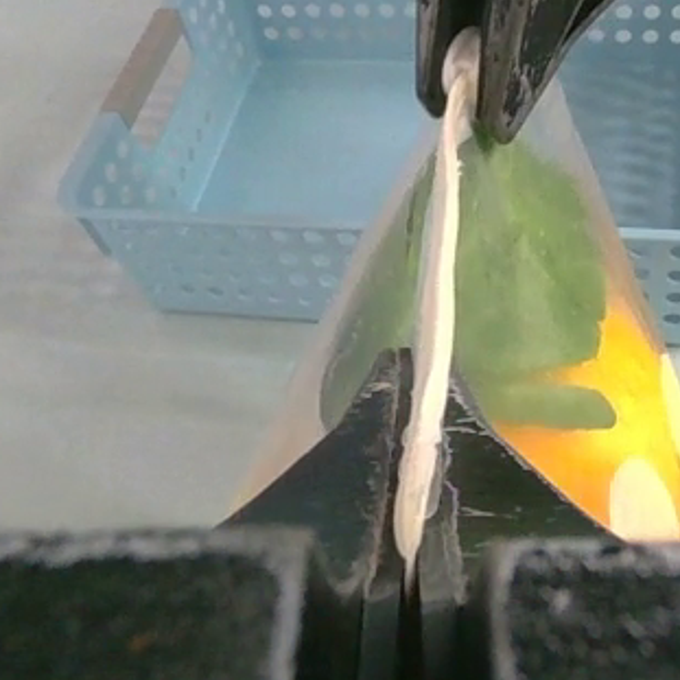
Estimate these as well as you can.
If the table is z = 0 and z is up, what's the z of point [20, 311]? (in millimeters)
Approximately 0 mm.
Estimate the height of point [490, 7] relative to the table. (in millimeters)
Approximately 244 mm.
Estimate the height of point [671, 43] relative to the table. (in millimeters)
Approximately 19 mm.
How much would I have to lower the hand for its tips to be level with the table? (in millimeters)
Approximately 227 mm.
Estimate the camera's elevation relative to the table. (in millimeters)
Approximately 352 mm.
